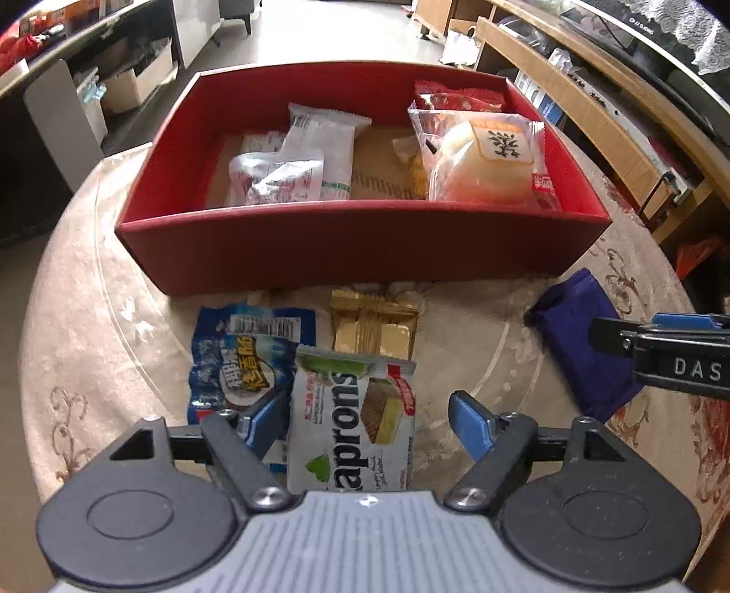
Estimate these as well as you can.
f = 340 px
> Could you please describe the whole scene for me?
An open box with several wrapped snacks inside sits on a table covered with a patterned cloth. More packets lie on the cloth in front of it, and a black gripper with blue pads reaches in from the bottom of the view. Shelves and other household items can be seen in the background.
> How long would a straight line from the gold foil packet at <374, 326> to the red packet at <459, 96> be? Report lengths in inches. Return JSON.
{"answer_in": 7.6}
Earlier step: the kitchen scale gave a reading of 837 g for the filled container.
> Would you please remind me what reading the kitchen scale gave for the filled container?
The kitchen scale gave a reading of 837 g.
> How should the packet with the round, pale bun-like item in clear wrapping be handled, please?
Grip it gently by its wrapper so that the food inside isn't squashed.
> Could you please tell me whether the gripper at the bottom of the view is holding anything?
No, its jaws are open and it doesn't appear to be gripping anything.
